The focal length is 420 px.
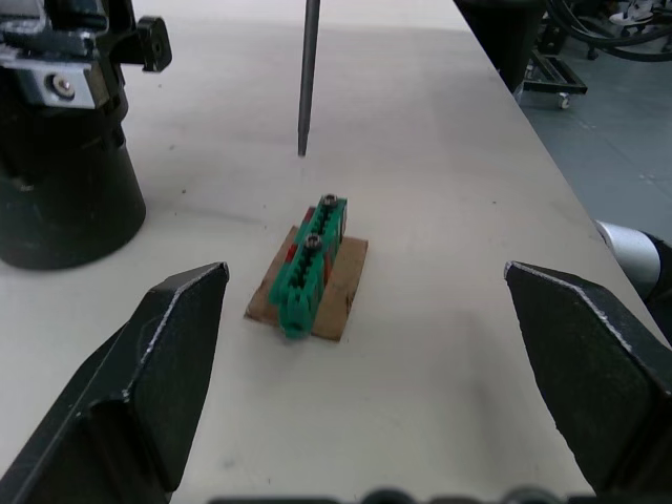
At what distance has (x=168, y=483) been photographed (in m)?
0.070

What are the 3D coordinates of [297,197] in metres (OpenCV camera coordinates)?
(-0.015, -0.020, 0.163)

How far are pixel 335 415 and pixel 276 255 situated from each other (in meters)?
0.057

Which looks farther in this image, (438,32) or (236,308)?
(438,32)

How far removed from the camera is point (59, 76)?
9.6cm

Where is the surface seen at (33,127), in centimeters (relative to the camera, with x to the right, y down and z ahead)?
(-7.6, -3.0, 10.2)

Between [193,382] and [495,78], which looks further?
[495,78]

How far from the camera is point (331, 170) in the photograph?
0.179 m

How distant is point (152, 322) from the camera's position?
0.228ft

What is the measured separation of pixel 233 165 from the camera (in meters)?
0.180

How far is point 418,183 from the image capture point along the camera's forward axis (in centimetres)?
17.3

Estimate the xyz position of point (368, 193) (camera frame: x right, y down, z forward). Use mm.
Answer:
(13, -22, 166)

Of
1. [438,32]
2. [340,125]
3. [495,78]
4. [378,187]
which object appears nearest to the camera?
[378,187]

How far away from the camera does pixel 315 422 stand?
0.096 metres

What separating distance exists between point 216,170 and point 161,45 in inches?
2.46

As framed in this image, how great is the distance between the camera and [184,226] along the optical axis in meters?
0.149

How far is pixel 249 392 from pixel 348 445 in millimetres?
27

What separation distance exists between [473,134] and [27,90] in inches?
7.06

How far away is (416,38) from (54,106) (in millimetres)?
300

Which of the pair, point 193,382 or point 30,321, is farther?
point 30,321

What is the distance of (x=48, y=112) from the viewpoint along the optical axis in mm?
103

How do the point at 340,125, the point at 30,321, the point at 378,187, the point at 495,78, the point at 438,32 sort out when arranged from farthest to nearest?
the point at 438,32, the point at 495,78, the point at 340,125, the point at 378,187, the point at 30,321

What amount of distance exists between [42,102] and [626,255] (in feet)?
1.171
